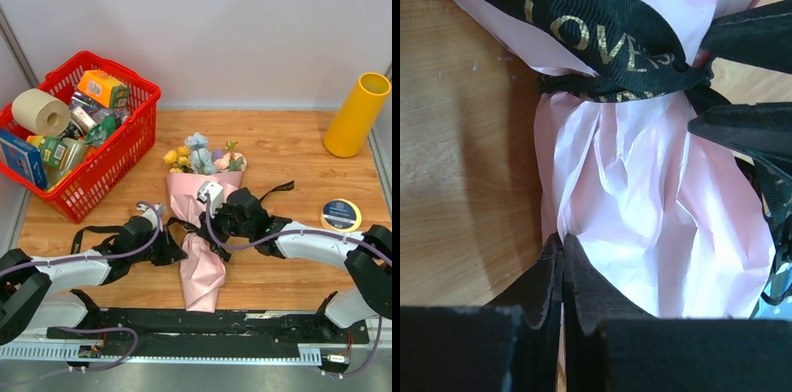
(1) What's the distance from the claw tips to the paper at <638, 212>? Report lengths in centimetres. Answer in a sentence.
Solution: The gap is 3.4 centimeters.
